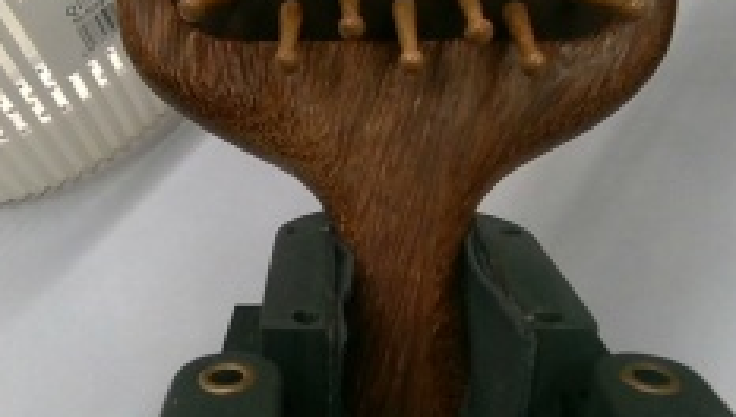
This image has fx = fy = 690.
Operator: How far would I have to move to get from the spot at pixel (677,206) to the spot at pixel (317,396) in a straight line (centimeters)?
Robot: 16.7 cm
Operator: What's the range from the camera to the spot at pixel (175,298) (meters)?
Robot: 0.215 m
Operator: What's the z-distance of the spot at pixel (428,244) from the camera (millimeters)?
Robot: 85 mm
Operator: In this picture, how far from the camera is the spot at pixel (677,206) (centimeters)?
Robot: 20.7 cm
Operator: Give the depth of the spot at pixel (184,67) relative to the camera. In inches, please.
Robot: 3.2 in
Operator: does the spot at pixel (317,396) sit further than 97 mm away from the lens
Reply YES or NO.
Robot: NO
